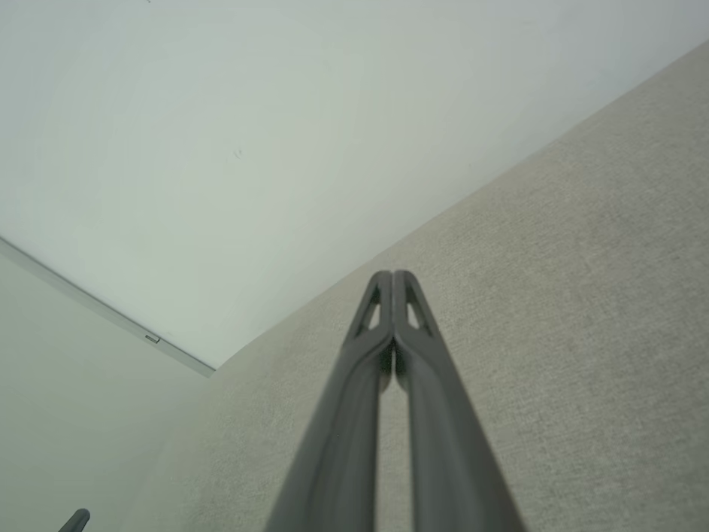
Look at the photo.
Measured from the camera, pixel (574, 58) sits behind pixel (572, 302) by 26.7cm.
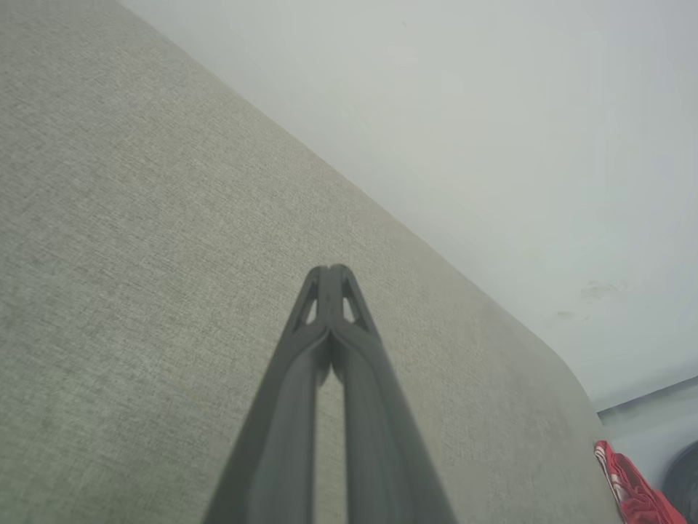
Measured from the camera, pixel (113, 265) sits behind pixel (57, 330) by 3.1cm.
